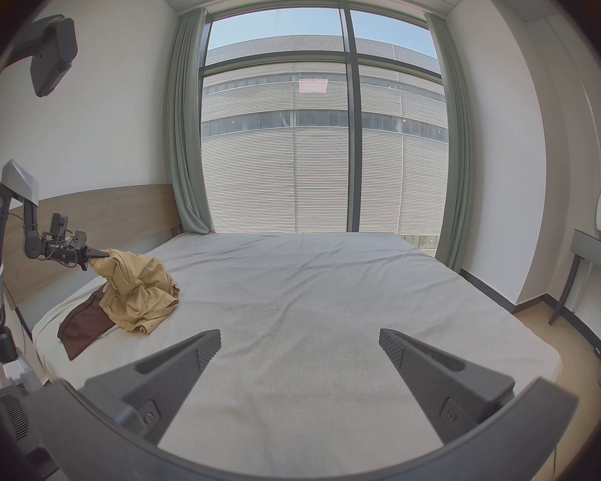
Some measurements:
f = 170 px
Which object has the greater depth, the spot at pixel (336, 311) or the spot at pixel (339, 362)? the spot at pixel (336, 311)
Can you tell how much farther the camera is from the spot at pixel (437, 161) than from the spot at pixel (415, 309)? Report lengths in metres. Just about 0.8 metres.
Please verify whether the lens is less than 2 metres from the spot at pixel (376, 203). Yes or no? Yes.
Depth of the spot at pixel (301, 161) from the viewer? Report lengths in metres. Close to 1.4 metres.
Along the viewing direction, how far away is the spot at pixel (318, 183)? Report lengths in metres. About 1.5 metres.
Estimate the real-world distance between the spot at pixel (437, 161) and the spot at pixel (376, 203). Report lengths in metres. I get 0.8 metres.
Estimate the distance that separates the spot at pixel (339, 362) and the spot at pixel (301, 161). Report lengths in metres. They're about 1.5 metres apart.
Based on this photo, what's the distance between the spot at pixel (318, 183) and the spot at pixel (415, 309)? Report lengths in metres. I get 1.3 metres.
